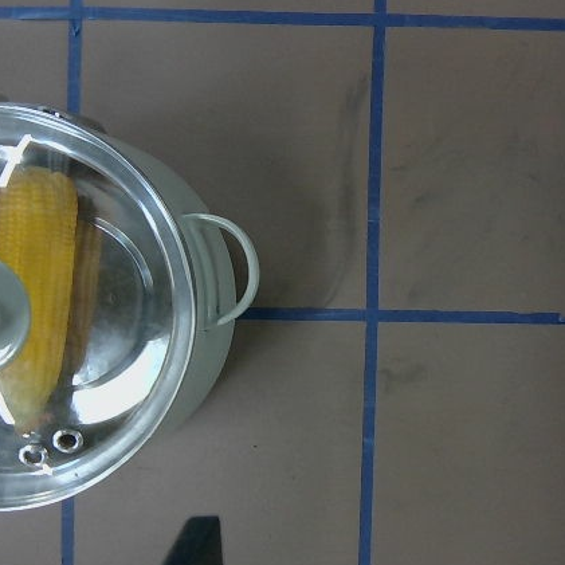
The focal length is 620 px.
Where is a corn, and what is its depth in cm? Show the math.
Position in the image: (36, 207)
Edge pixels: (21, 432), (38, 169)
Size in the image = √((38 - 21)² + (432 - 169)²) = 264 px
Real size ≈ 16.9 cm
Depth = focal length × real size / size in the image = 620 × 16.9 / 264 = 39.7 cm
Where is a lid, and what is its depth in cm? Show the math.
Position in the image: (63, 314)
Edge pixels: (61, 118), (61, 497)
Size in the image = 497 - 118 = 379 px
Real size ≈ 22.4 cm
Depth = focal length × real size / size in the image = 620 × 22.4 / 379 = 36.6 cm
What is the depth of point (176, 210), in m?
0.371
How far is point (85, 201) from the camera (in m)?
0.414
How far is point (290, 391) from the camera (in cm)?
50.4
